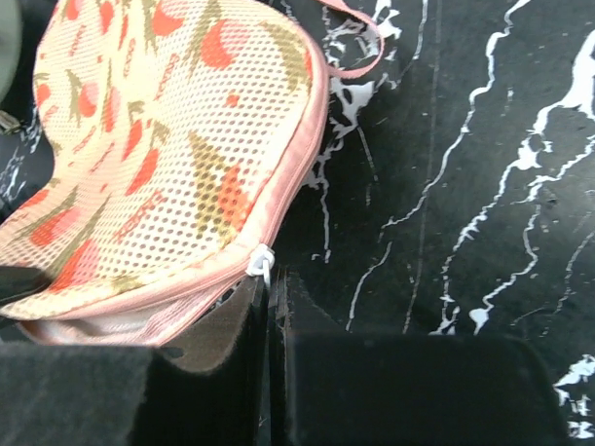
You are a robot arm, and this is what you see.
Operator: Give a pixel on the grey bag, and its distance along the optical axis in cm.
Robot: no grey bag in view
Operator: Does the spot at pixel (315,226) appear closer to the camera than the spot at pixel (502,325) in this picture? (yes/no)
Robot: no
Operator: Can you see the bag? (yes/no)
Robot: yes
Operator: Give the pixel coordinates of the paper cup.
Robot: not in this picture
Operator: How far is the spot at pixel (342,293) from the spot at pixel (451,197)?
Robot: 7.3 cm
